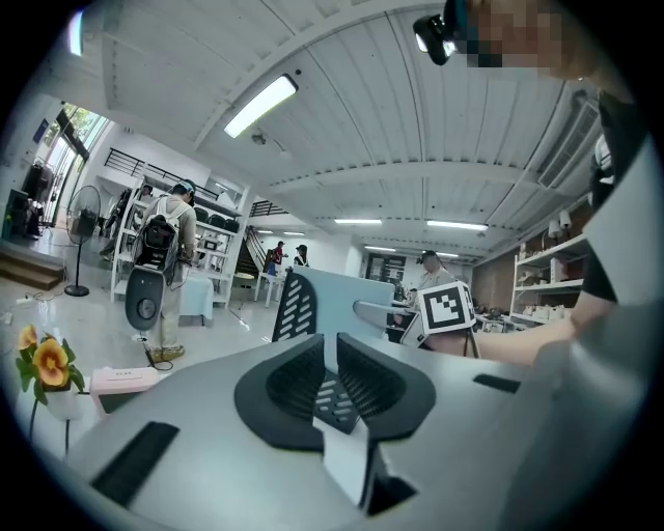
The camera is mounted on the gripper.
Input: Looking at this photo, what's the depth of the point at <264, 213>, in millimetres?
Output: About 5117 mm
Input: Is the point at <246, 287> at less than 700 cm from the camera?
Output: Yes
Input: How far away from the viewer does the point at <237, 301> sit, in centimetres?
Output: About 322.7 cm
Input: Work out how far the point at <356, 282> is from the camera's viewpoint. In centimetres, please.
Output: About 30.4 cm
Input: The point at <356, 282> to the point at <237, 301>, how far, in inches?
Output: About 147.8 in
